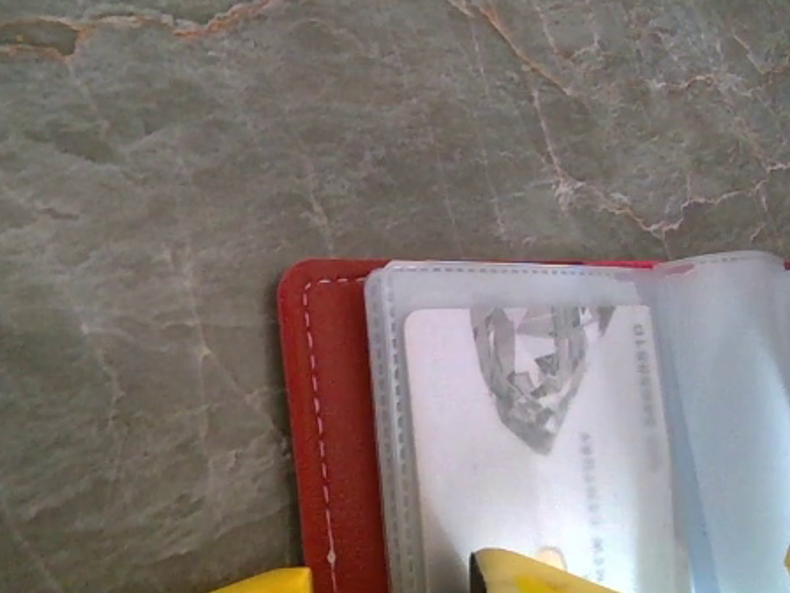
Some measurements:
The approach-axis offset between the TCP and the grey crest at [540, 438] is 1.7 centimeters.
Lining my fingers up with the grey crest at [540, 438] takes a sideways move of 2.1 centimeters to the right.
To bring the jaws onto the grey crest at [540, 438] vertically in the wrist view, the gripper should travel 1.3 centimeters up.
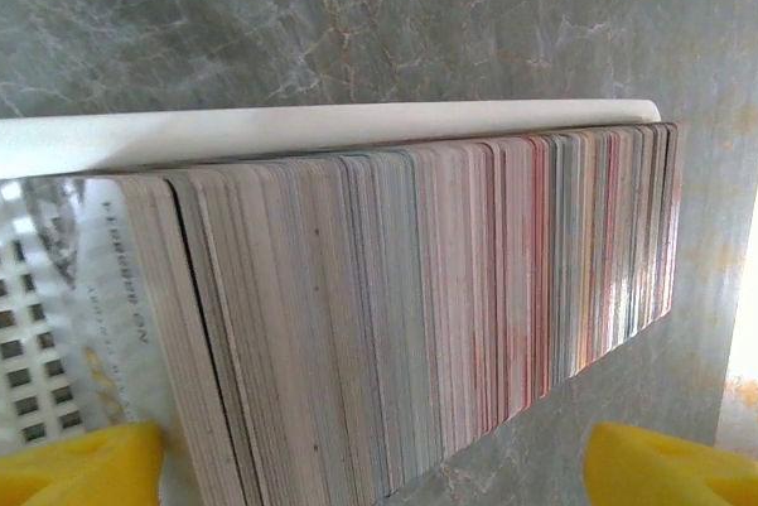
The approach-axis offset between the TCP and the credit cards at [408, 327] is 2.8 centimeters.
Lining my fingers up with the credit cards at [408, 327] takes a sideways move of 0.7 centimeters to the right.
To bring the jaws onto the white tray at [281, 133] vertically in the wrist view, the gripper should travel 5.2 centimeters up.
